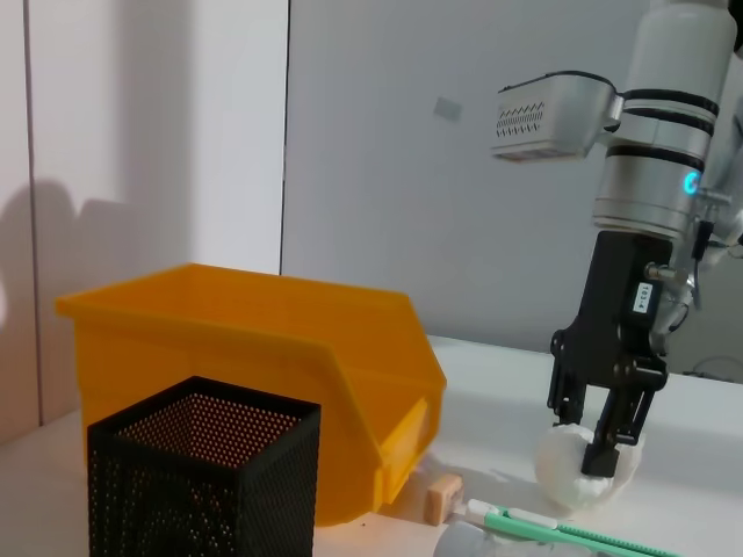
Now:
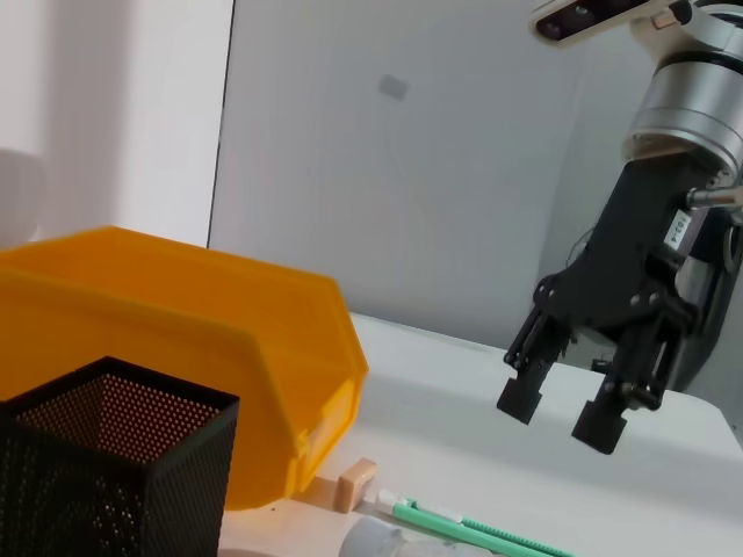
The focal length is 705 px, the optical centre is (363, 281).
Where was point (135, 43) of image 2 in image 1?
[200, 91]
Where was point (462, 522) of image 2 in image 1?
[558, 528]
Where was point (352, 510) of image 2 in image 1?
[442, 522]
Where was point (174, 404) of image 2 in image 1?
[259, 417]
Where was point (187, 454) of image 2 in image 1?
[274, 459]
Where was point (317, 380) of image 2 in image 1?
[396, 395]
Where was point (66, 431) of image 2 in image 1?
[160, 448]
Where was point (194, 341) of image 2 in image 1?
[274, 359]
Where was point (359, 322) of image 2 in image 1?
[434, 341]
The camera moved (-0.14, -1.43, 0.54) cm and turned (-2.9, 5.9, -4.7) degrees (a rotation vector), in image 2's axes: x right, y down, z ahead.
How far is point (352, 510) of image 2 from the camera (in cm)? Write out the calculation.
In image 1: (442, 522)
Lens distortion: small
With the camera's turn undone = (442, 522) rotated by (2.9, -5.9, 4.7) degrees = (350, 484)
Parallax in y = 484 - 510 = -26 px
Pixels from centre = 484 - 281 = 203 px
Depth = (focal length * move down - pixels from centre * move ahead) / parallax = (705 * (-1.43) - 203 * 0.54) / (-26) = (-1008.15 - 109.62) / (-26) = -1117.77 / (-26) = 43.0 cm
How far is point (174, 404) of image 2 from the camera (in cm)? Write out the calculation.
In image 1: (259, 417)
Lens distortion: small
With the camera's turn undone = (259, 417) rotated by (2.9, -5.9, 4.7) degrees = (175, 371)
Parallax in y = 371 - 404 = -33 px
Pixels from centre = 371 - 281 = 90 px
Depth = (focal length * move down - pixels from centre * move ahead) / parallax = (705 * (-1.43) - 90 * 0.54) / (-33) = (-1008.15 - 48.6) / (-33) = -1056.75 / (-33) = 32.0 cm
